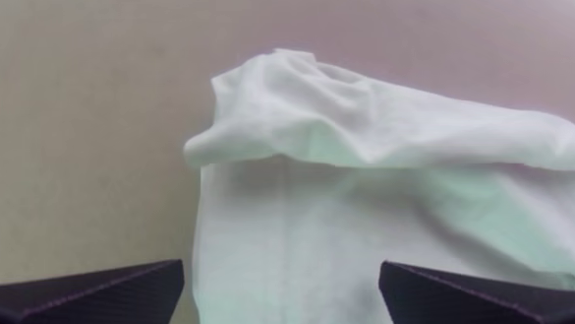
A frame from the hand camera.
Q1. Depth of the shirt at <324, 267> from the viewer?
A1. About 11.8 cm.

Q2. From the camera's point of view, is pixel <416, 51> or pixel <547, 173> farther away?
A2. Farther: pixel <416, 51>

Q3. Camera-to-pixel <397, 215> range?
A3. About 13.1 cm from the camera.

Q4. I need the depth offset of pixel <452, 97> relative to pixel <20, 212>, please.
A4. 5.9 cm, approximately.

Q5. Pixel <205, 97> — depth?
A5. Somewhere near 16.8 cm.

